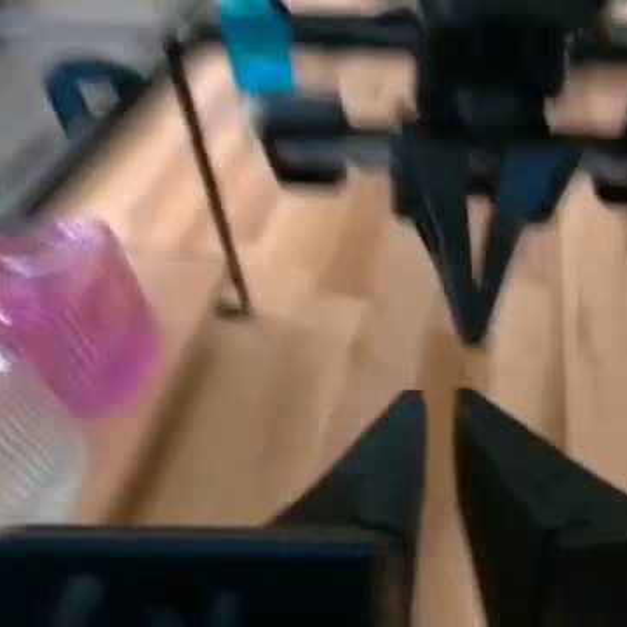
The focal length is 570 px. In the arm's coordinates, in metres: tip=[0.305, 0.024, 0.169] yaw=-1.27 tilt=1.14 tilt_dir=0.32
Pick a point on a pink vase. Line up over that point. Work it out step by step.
Pink vase: pixel (33, 289)
Going straight down, the gripper lands: below the picture
Gap right in the picture ≈ -0.159 m
Gap up in the picture ≈ 0.107 m
Picture right, in the arm's axes = (cos(yaw), sin(yaw)) = (cos(-1.27), sin(-1.27)) = (0.296, -0.955)
Picture up, in the arm's axes = (-sin(yaw), cos(yaw)) = (0.955, 0.296)
Move = gap right * picture right + gap up * picture up = -0.159 * (0.296, -0.955) + 0.107 * (0.955, 0.296) = (0.055, 0.184) m
Goal = tip + move = (0.305, 0.024) + (0.055, 0.184) = (0.360, 0.208) m
Distance to move = sqrt(0.055^2 + 0.184^2) = 0.192 m
Lined up to begin with (within 0.02 m)? 0.192 >= 0.02, so no
